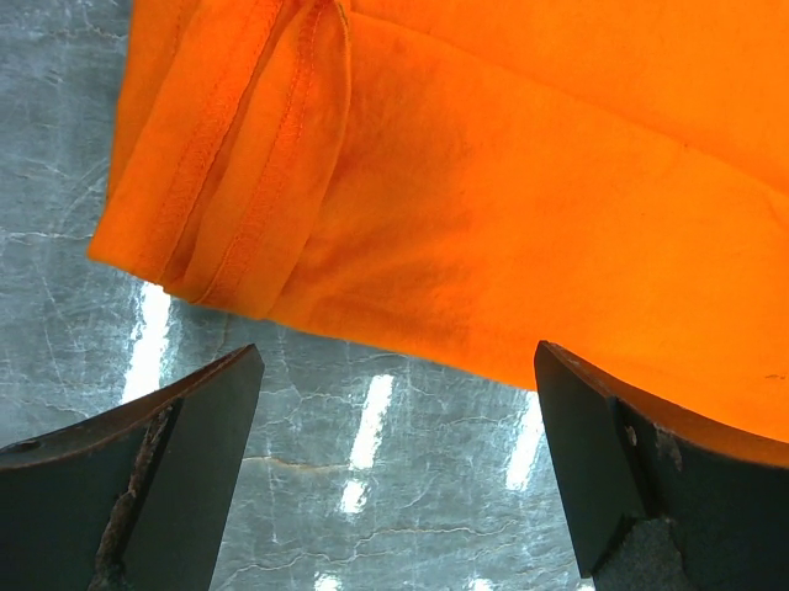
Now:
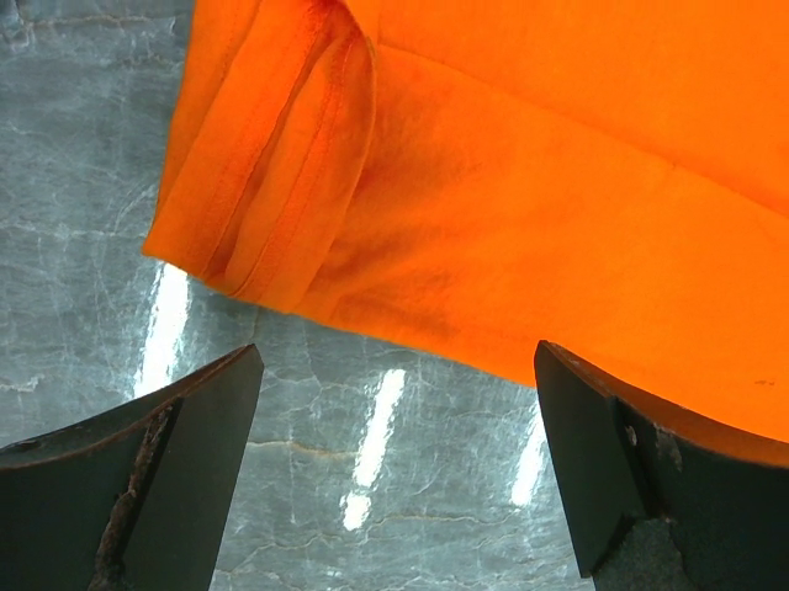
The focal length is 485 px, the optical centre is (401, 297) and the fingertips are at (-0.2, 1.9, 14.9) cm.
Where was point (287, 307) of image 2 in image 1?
[259, 313]
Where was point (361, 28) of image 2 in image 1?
out of view
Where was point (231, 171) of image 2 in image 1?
[188, 162]
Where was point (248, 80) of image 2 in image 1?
[203, 56]
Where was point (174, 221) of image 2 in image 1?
[123, 219]
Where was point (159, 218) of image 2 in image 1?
[106, 217]
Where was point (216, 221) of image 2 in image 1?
[172, 218]
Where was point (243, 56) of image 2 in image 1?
[196, 27]
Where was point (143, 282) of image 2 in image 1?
[95, 289]
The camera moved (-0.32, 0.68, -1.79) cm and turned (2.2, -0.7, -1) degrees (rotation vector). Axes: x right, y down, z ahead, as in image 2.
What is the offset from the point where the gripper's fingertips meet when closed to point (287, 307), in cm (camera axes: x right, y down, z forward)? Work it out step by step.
Same point in image 1: (259, 313)
Lens distortion: small
With the camera's turn undone = (259, 313) rotated by (-2.2, 0.7, 1) degrees = (265, 329)
Shift in x = 265 − 287 = -22 px
Pixels from centre = 265 − 401 = -136 px
Depth = (focal length × move right − pixels from centre × move ahead) / shift = (485 × (-0.32) − (-136) × (-1.79)) / (-22) = (-155.2 − 243.44) / (-22) = -398.64 / (-22) = 18.1 cm
Right of the camera = (x − centre x) × depth / focal length = (287 − 401) × 18.1 / 485 = -4.3 cm
Down from the camera = (y − centre y) × depth / focal length = (307 − 297) × 18.1 / 485 = 0.4 cm
Offset = (right, down, depth) − fingertips = (-4.3, 0.4, 18.1) − (-0.2, 1.9, 14.9) = (-4.1, -1.5, 3.2) cm
Is that point where the fingertips would close? no
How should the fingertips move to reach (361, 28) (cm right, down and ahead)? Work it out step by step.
Same point in image 1: out of view, so can't triangulate
Estimated depth ≈ 14.7 cm
Right of the camera = (x − centre x) × depth / focal length = (361 − 401) × 14.7 / 485 = -1.2 cm
Down from the camera = (y − centre y) × depth / focal length = (28 − 297) × 14.7 / 485 = -8.2 cm
Offset = (right, down, depth) − fingertips = (-1.2, -8.2, 14.7) − (-0.2, 1.9, 14.9) = (-1.0, -10.1, -0.2) cm
Is that point where the fingertips would close? no
